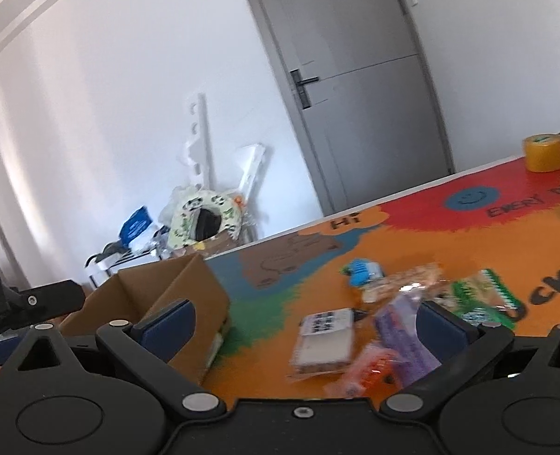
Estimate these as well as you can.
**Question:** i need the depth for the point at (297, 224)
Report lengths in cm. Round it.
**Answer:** 214 centimeters

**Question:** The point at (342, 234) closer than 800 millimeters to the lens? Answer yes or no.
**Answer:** yes

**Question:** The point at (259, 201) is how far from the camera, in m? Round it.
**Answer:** 2.10 meters

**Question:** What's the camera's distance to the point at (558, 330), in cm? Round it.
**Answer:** 7 centimeters

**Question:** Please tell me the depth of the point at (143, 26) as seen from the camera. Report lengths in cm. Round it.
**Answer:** 176 centimeters

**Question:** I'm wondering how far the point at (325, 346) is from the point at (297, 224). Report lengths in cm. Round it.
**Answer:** 185 centimeters

